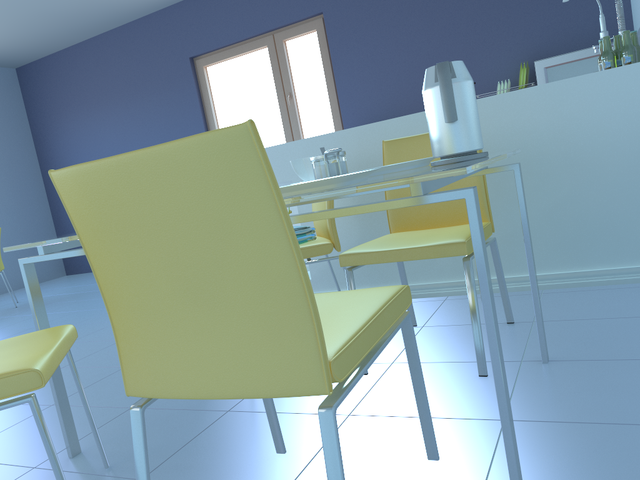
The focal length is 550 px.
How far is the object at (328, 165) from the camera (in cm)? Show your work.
Edges: (312, 167), (346, 160)
Physical size ≈ 8.5 cm
Size in the image = sqrt((346 - 312)^2 + (167 - 160)^2) = 35 px
Depth = focal length * physical size / size in the image = 550 * 8.5 / 35 = 133.6 cm
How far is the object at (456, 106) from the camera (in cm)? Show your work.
Edges: (444, 61), (459, 161)
Physical size ≈ 23.3 cm
Size in the image = sqrt((459 - 444)^2 + (161 - 61)^2) = 101 px
Depth = focal length * physical size / size in the image = 550 * 23.3 / 101 = 126.9 cm
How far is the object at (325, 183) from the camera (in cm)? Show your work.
Edges: (281, 193), (379, 174)
Physical size ≈ 20.3 cm
Size in the image = sqrt((379 - 281)^2 + (193 - 174)^2) = 100 px
Depth = focal length * physical size / size in the image = 550 * 20.3 / 100 = 111.7 cm
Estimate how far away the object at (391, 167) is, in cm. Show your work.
Edges: (347, 175), (431, 161)
Physical size ≈ 23.2 cm
Size in the image = sqrt((431 - 347)^2 + (175 - 161)^2) = 85 px
Depth = focal length * physical size / size in the image = 550 * 23.2 / 85 = 150.1 cm
